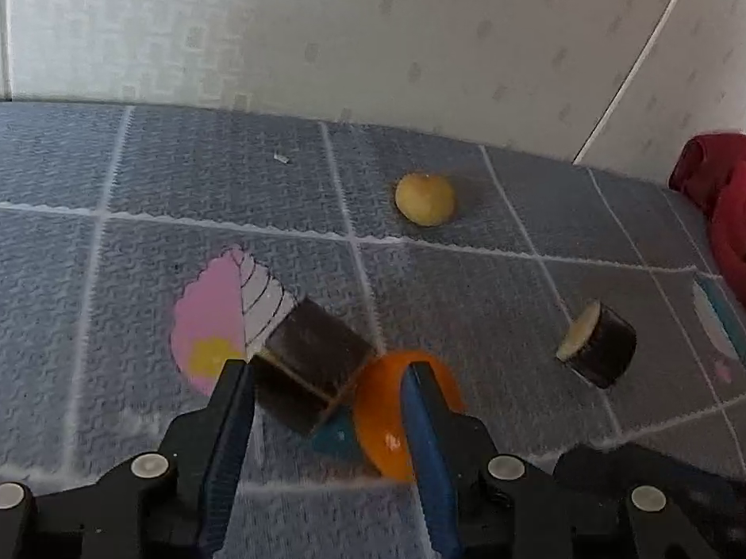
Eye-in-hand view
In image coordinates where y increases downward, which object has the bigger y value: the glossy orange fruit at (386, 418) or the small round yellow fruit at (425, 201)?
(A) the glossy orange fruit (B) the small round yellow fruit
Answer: A
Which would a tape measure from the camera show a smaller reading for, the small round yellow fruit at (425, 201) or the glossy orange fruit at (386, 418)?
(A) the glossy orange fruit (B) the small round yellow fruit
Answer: A
